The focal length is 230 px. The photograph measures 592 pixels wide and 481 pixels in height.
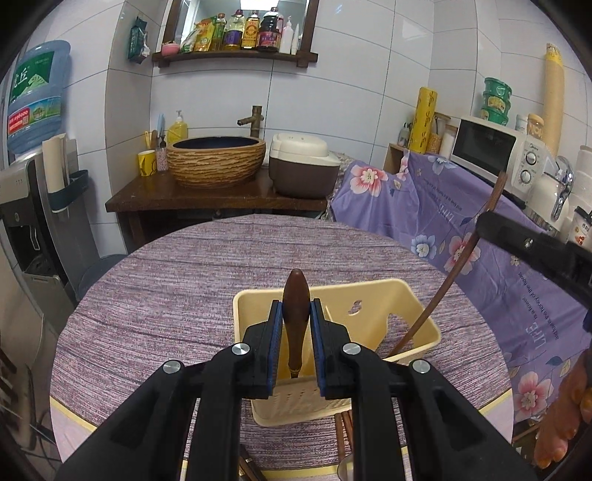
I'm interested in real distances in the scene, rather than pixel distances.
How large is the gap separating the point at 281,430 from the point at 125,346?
0.766 feet

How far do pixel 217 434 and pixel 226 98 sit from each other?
3.733 feet

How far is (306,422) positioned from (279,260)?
294mm

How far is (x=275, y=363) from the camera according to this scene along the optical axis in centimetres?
7.8

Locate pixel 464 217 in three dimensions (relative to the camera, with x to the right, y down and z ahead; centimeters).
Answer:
(61.2, -11.1, 65.4)

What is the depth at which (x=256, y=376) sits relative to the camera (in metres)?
0.07

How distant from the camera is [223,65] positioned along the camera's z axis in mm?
749

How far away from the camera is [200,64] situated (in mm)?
716

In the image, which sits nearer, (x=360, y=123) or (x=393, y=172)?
(x=360, y=123)

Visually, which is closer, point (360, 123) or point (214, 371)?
point (214, 371)

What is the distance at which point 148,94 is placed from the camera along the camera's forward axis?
71.0cm

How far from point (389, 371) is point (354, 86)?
1.23 metres

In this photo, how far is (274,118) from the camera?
3.138 ft

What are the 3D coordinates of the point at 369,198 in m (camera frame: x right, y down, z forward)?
(0.246, -0.170, 0.728)

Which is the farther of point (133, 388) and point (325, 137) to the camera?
point (325, 137)

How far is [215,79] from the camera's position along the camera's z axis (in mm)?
782

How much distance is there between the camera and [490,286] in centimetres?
51.4

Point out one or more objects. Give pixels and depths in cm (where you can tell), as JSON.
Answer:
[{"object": "cream plastic utensil holder", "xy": [373, 307], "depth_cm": 19.4}, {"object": "rice cooker", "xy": [303, 166], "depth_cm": 63.0}, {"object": "round purple-clothed table", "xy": [166, 296], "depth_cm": 31.7}, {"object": "floral purple cloth", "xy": [462, 229], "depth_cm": 65.6}, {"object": "microwave", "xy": [492, 151]}, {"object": "wooden counter", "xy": [207, 199], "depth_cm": 65.5}]
